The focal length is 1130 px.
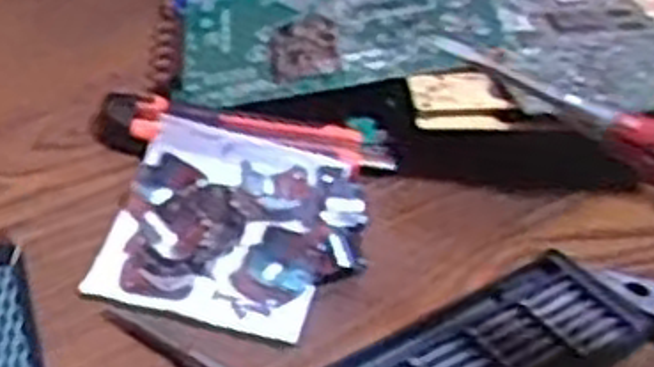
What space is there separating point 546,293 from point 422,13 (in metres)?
0.193

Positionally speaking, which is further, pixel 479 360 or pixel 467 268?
pixel 467 268

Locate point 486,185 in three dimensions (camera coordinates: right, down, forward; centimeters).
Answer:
(8.2, 0.2, 61.0)

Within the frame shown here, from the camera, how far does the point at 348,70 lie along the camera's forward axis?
62.0 cm

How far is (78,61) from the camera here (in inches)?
25.45

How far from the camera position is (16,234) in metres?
0.544

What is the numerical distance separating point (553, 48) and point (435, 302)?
0.531 feet

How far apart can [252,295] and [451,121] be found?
0.142m

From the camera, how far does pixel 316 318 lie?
53.6 cm

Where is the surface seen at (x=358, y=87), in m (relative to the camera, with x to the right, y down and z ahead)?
(0.016, -0.051, 0.618)

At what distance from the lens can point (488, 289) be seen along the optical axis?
550 millimetres

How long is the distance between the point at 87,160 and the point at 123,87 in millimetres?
57

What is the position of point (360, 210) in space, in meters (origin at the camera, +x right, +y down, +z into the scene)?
(0.016, 0.014, 0.583)

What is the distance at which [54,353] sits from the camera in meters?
0.488

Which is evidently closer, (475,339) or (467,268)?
(475,339)

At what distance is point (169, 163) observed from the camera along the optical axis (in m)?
0.568

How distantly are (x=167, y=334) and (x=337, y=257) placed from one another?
0.096 metres

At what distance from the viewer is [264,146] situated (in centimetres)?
59.4

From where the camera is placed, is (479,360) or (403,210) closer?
(479,360)

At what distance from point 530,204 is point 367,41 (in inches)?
4.98

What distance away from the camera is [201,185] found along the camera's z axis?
0.563 metres
